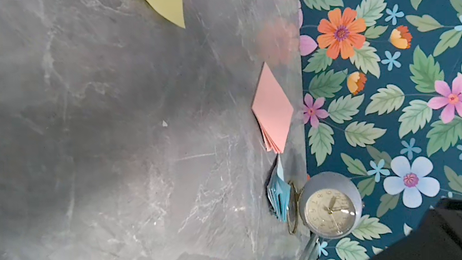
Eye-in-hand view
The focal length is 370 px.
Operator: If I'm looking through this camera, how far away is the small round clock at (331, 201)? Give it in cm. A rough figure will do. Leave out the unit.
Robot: 52
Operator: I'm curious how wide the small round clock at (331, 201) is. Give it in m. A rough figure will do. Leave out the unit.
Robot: 0.09
